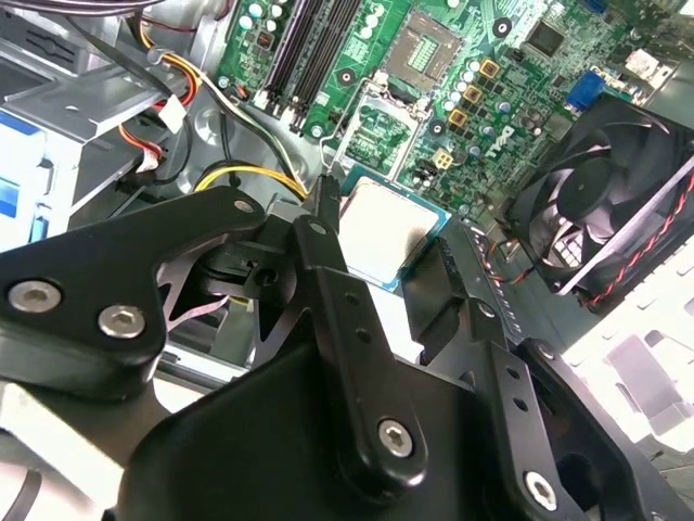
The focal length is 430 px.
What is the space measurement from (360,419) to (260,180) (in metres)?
0.303

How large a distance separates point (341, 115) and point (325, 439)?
0.270m

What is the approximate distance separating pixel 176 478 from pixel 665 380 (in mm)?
375

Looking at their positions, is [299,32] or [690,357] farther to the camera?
[690,357]

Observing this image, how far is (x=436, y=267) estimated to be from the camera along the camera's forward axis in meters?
0.145

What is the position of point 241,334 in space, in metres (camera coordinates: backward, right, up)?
(-0.255, -0.061, -0.045)

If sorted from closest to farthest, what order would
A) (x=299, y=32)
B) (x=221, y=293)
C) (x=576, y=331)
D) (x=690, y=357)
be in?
1. (x=221, y=293)
2. (x=576, y=331)
3. (x=299, y=32)
4. (x=690, y=357)

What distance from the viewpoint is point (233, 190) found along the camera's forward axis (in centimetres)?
11.2

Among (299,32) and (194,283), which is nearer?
(194,283)

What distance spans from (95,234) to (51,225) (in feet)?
0.470

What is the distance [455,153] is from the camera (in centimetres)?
32.1

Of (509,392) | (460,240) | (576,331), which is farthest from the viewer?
(460,240)

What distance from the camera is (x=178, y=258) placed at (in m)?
0.087

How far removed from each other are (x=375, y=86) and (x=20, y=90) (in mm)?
201

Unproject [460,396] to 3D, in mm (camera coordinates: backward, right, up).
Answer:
(-91, 24, -29)

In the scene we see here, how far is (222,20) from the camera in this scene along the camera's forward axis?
0.283 m

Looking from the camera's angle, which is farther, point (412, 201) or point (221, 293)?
point (412, 201)

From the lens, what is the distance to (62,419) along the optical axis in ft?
0.198

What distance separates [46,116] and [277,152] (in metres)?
0.157

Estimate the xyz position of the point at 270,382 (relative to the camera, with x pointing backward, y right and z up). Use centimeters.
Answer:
(-7.1, -1.2, -2.1)

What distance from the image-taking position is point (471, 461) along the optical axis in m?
0.077

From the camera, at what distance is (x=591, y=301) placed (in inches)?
8.43

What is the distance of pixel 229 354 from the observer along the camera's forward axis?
0.790 ft
